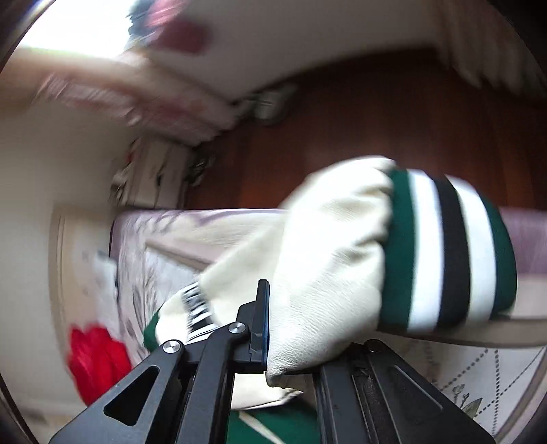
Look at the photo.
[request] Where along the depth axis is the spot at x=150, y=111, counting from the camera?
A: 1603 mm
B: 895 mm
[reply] B
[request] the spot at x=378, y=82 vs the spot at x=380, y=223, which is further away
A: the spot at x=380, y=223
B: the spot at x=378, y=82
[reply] B
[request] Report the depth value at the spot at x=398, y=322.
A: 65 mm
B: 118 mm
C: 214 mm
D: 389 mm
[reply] A
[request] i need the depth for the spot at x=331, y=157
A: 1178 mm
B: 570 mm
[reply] B
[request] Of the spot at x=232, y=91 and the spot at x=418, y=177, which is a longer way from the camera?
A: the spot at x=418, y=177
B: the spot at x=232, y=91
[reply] B
